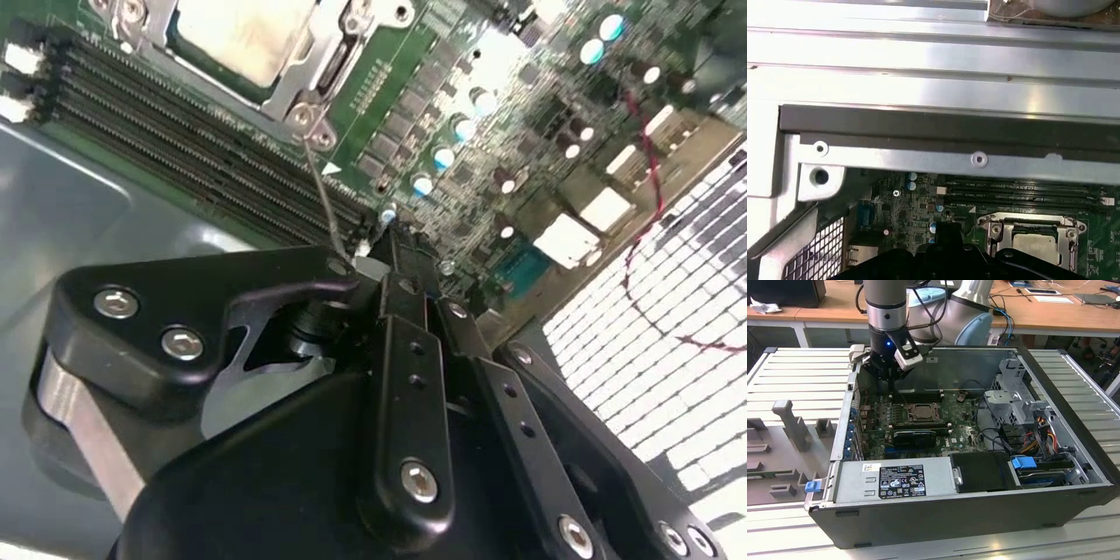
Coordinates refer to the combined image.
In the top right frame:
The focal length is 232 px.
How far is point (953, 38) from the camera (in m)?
0.252
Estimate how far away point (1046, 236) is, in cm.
20.8
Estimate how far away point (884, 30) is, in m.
0.251
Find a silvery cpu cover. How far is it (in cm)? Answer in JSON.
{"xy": [1026, 222], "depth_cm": 21.3}
